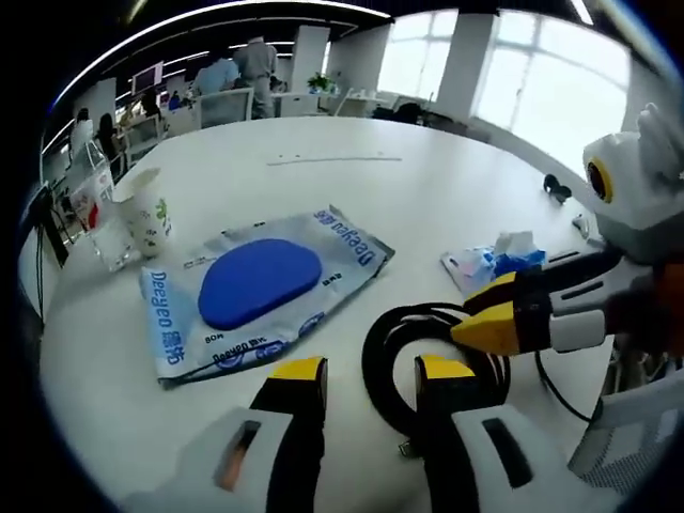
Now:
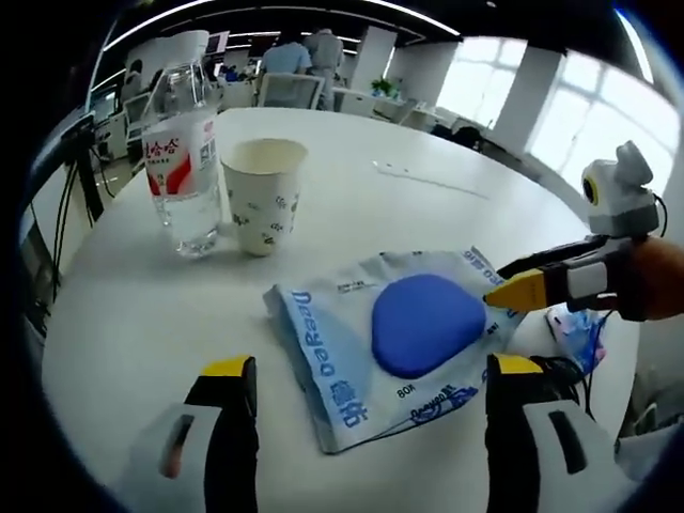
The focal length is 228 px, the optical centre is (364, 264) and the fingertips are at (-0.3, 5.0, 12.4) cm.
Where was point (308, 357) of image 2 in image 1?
[150, 314]
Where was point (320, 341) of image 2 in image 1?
[165, 304]
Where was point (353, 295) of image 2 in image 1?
[194, 269]
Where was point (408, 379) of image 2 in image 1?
[222, 330]
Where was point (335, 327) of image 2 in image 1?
[178, 293]
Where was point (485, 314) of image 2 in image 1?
[322, 266]
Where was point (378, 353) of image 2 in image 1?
[200, 309]
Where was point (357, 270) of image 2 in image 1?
[201, 249]
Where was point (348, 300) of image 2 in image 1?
[190, 273]
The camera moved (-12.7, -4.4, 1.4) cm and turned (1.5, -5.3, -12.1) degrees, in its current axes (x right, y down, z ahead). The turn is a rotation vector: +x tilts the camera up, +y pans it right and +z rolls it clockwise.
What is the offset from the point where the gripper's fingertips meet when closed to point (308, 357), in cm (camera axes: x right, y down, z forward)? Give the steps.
In image 1: (150, 314)
Lens distortion: too large to triangulate
Estimated depth ≈ 11.3 cm
Right of the camera ≈ -3.0 cm
Down from the camera ≈ 5.0 cm
From the fingertips = (right, down, depth) − fingertips = (-3.0, 5.0, 11.3) − (-0.3, 5.0, 12.4) = (-2.7, 0.0, -1.1) cm
Would the fingertips close on that exact spot? maybe
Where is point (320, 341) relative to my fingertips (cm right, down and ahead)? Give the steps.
In image 1: (165, 304)
Lens distortion: too large to triangulate
Estimated depth ≈ 13.0 cm
Right of the camera ≈ -2.7 cm
Down from the camera ≈ 4.6 cm
From the fingertips = (right, down, depth) − fingertips = (-2.7, 4.6, 13.0) − (-0.3, 5.0, 12.4) = (-2.4, -0.4, 0.6) cm
Would the fingertips close on that exact spot? maybe
